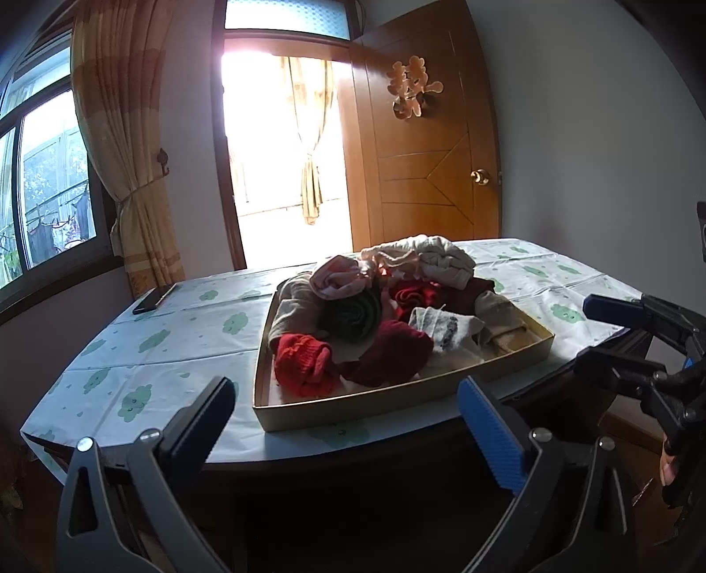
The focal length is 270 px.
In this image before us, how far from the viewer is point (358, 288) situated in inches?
11.65

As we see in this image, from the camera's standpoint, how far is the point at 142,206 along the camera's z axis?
0.769m

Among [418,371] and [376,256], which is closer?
[418,371]

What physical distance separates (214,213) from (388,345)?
131.6 cm

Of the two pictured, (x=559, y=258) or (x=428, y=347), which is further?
(x=559, y=258)

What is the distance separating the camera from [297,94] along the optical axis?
6.832 ft

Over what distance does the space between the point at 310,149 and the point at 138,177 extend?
2031 mm

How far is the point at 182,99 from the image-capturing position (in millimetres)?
853

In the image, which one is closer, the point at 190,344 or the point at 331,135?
the point at 190,344

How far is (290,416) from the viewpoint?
19.5 cm

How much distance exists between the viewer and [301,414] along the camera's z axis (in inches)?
7.73

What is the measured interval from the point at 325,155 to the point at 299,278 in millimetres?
2633

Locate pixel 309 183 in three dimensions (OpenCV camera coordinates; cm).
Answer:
(-40.0, -119.1, 254.7)

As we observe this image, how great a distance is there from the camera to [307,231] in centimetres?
270.9

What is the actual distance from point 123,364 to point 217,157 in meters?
1.242

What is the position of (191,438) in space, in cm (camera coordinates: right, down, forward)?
(-4.9, 4.2, 6.5)

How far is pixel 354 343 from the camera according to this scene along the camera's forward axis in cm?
31.1
